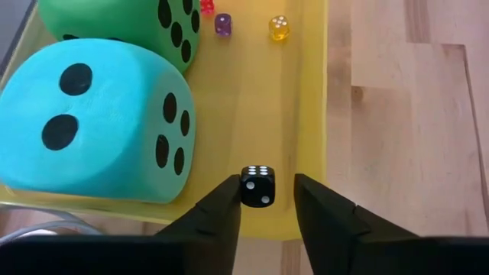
Prompt: Is moving the gripper left a move away from the teal die at (97, 110)?
1) No
2) Yes
Response: 1)

Prompt: If the gripper travels 3 centimeters the way it's pointing, do its fingertips pass the point level with the green die at (155, 24)?
1) Yes
2) No
Response: 2)

Prompt: Choose right or left: where is the small black die at (257, 174) relative to the green die at (155, 24) in the photo?
1) right
2) left
Response: 1)

Prompt: Is the green die at (155, 24) down or up from the small black die at (257, 174) as it appears in the image?
1) down
2) up
Response: 2)

Prompt: The green die at (155, 24) is the goal; which way does the small black die at (257, 174) move relative to the camera: farther or closer?
1) closer
2) farther
Response: 2)

Prompt: To head to the small black die at (257, 174), should the teal die at (97, 110) move down or up in the image?
1) up
2) down
Response: 2)

